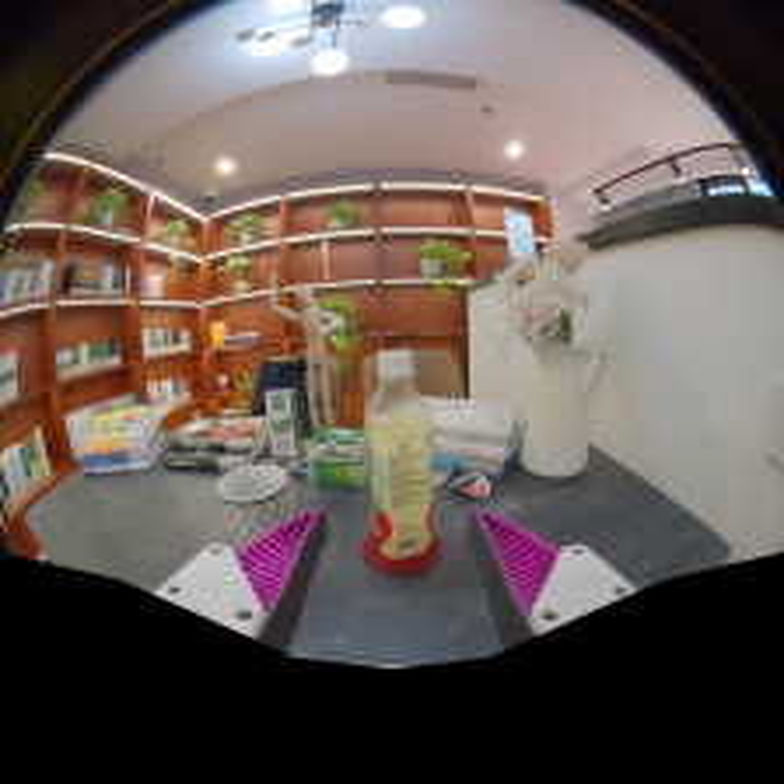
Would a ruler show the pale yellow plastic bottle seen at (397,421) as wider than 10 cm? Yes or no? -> No
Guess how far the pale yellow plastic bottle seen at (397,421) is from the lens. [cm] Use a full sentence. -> From the viewpoint of this photo, the pale yellow plastic bottle seen at (397,421) is 25.0 cm away.
